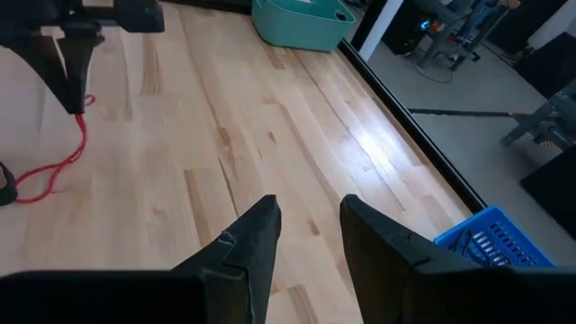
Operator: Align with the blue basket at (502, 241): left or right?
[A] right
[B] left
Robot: [A]
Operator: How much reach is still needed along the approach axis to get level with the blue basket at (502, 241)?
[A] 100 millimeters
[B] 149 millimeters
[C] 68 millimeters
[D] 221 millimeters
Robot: [D]
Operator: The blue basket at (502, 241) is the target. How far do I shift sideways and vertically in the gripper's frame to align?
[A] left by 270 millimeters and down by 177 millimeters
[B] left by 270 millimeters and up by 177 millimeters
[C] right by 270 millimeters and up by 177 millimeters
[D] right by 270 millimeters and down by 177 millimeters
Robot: [D]
